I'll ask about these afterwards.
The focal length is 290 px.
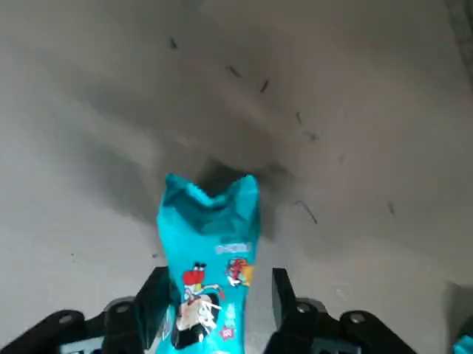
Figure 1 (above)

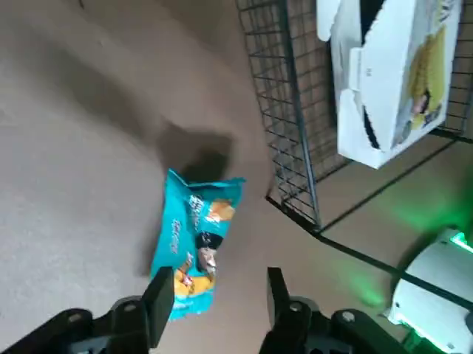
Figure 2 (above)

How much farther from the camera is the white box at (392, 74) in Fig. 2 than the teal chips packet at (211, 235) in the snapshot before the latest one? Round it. 0.05 m
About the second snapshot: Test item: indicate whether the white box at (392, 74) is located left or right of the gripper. Right
